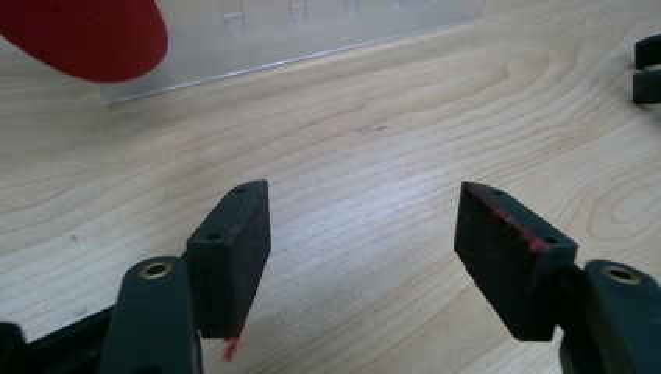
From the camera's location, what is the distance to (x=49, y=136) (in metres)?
0.16

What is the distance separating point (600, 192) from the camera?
0.19 meters

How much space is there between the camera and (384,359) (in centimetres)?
12.4

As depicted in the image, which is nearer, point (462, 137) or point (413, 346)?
point (413, 346)

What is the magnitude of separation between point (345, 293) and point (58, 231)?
4.62 inches

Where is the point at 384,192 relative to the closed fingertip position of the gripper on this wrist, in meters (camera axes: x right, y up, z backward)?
(0.017, 0.004, -0.057)

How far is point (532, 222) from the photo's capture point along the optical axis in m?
0.07

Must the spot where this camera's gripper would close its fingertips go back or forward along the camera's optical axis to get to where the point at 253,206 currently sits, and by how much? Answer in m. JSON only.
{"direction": "back", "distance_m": 0.026}

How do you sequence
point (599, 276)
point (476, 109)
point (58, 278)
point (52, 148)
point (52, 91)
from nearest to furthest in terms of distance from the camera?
1. point (599, 276)
2. point (58, 278)
3. point (52, 148)
4. point (52, 91)
5. point (476, 109)

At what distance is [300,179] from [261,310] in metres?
0.07

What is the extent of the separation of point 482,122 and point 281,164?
0.13 meters

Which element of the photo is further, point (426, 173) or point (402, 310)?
point (426, 173)

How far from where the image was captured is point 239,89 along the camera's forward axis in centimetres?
19.7

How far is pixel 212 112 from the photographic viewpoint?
0.18 m

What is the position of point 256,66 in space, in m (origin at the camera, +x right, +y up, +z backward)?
(-0.046, 0.075, -0.205)

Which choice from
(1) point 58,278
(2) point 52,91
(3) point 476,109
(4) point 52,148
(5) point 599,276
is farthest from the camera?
(3) point 476,109

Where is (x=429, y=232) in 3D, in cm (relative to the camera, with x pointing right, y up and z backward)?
(4.6, -2.1, -15.9)

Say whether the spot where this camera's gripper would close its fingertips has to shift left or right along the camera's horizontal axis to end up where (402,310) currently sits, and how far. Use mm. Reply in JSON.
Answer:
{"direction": "right", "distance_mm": 19}

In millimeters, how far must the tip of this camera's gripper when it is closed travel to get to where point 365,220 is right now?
47

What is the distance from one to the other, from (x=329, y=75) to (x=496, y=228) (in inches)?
6.51

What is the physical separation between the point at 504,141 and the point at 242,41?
0.546ft

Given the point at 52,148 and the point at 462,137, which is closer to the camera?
the point at 52,148

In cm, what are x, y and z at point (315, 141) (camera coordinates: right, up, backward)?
(-0.9, 2.6, -18.3)

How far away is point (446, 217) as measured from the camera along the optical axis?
0.546 ft

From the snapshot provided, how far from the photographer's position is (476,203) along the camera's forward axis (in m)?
0.09

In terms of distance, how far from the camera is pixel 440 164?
0.612 feet

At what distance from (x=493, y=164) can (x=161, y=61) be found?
189 millimetres
